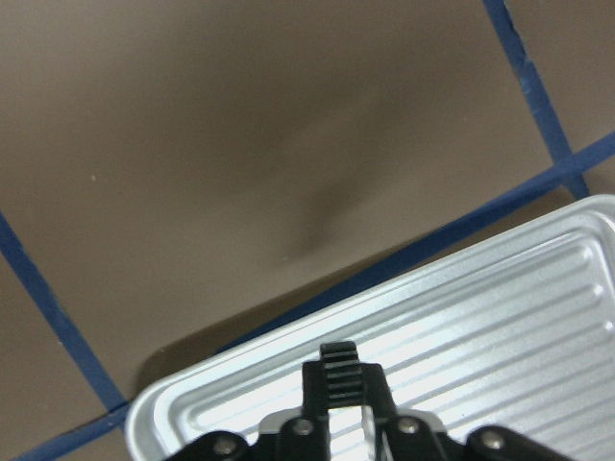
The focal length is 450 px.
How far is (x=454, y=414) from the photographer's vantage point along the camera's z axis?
22.1 cm

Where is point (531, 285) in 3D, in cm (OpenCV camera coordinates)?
(10.6, 2.6, 21.4)

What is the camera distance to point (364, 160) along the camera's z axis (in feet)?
0.670

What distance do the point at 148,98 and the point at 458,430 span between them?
216 mm

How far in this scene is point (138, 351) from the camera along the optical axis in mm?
212

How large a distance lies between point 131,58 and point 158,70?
12 millimetres

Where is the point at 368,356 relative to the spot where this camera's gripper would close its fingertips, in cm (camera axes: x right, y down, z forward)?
(1.7, 0.3, 5.6)

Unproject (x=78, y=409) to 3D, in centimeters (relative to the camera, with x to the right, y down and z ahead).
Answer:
(-11.2, 8.6, 21.5)

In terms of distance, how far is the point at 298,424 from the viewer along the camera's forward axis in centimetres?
11.4

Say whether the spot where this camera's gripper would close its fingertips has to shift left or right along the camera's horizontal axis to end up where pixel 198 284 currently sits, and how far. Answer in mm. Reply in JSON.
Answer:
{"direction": "left", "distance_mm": 64}

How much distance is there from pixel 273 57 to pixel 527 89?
0.115 m

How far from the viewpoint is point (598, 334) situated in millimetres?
218

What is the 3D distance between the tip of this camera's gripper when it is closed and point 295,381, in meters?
0.061

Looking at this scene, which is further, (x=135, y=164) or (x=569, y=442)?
(x=569, y=442)

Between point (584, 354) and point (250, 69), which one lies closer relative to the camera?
point (250, 69)

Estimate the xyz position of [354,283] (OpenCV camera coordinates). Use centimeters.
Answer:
(2.1, 2.5, 21.2)

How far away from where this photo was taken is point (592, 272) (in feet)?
0.701

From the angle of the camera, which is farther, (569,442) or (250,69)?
(569,442)

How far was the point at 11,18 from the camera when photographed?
189mm

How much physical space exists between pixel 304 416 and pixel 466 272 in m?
0.122

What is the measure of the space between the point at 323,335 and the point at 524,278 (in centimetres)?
10.0

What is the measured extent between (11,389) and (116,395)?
50 millimetres

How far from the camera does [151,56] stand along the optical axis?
194 mm

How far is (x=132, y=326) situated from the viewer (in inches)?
8.29

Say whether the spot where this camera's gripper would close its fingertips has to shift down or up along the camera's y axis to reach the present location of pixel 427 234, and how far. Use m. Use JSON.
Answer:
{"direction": "up", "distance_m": 0.056}
